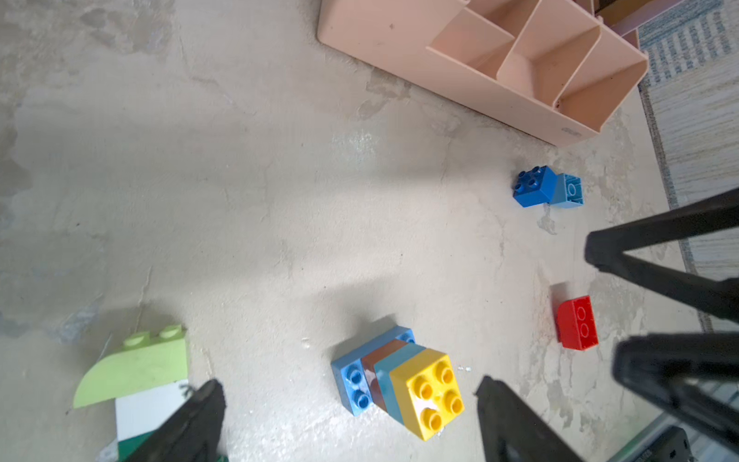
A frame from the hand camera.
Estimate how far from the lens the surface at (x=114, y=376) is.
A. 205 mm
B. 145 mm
B. 145 mm
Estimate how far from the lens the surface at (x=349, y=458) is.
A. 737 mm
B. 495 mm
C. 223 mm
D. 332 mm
C. 223 mm
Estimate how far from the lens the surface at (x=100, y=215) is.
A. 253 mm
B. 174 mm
B. 174 mm
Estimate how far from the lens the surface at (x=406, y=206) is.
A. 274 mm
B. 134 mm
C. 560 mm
A. 274 mm
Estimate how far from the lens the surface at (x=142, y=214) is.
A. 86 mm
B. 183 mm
B. 183 mm
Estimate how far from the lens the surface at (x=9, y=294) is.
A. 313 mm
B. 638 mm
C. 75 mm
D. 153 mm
D. 153 mm
